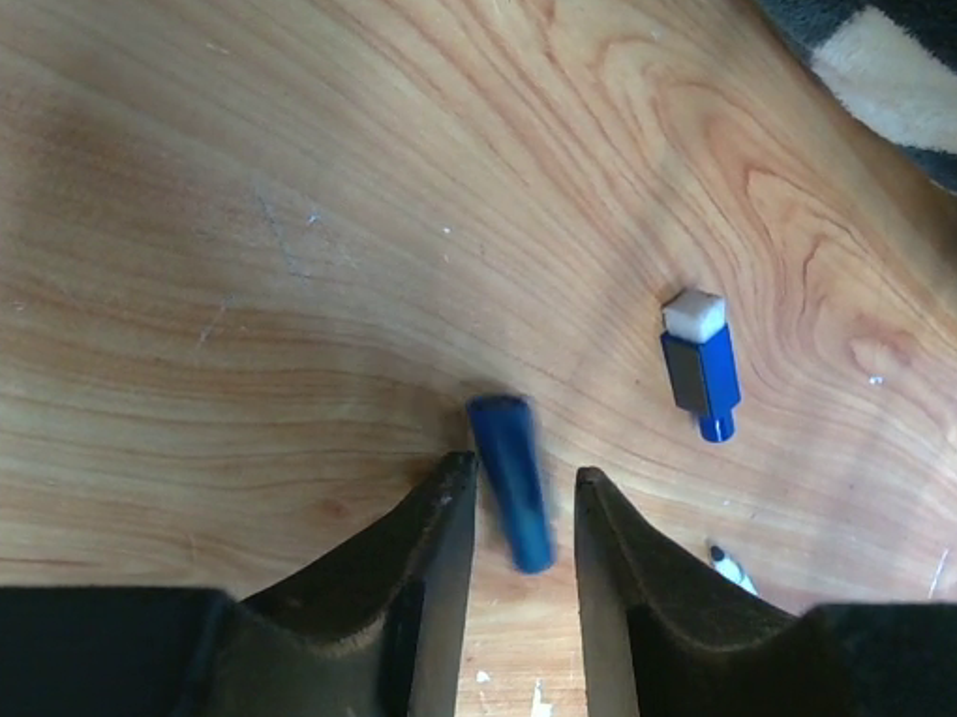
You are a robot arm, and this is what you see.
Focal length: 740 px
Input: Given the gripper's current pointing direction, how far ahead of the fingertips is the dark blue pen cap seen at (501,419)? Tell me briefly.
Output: About 7 mm, forward only.
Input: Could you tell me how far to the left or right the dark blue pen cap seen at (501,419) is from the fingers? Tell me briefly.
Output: 4 mm to the left, roughly.
